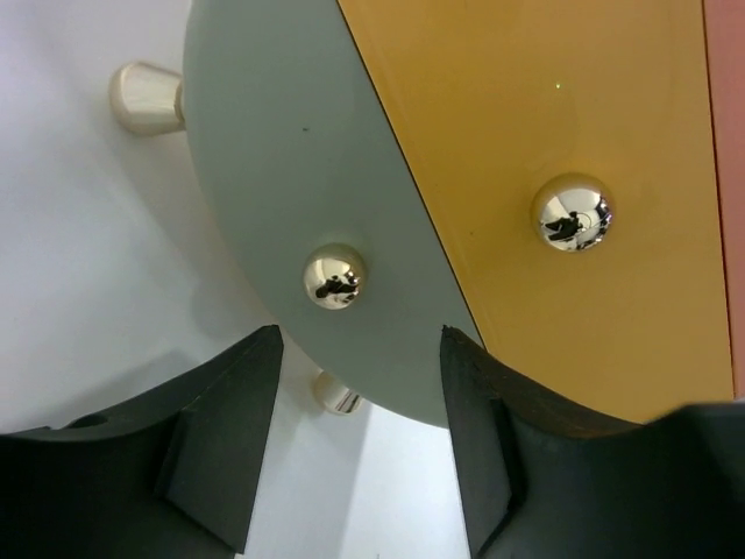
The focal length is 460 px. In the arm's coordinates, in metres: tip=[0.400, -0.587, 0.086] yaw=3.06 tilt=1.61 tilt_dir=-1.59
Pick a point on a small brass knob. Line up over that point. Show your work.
Small brass knob: at (573, 214)
Spot straight below the gripper: (356, 336)
Gap right in the image ~ -0.010 m (as if seen from straight overhead; perspective puts the point's pixel right of the landing spot)
Gap up in the image ~ 0.006 m
Image right, in the arm's axes = (cos(yaw), sin(yaw)) = (cos(3.06), sin(3.06)) = (-0.997, 0.082)
Image up, in the arm's axes = (-sin(yaw), cos(yaw)) = (-0.082, -0.997)
Move = gap right * image right + gap up * image up = -0.010 * (-0.997, 0.082) + 0.006 * (-0.082, -0.997) = (0.009, -0.007) m
Target = tip + move = (0.400, -0.587) + (0.009, -0.007) = (0.409, -0.594) m
Distance to move = sqrt(0.009**2 + (-0.007)**2) = 0.011 m
Lined up before the move (within 0.02 m)? 0.011 < 0.02, so yes
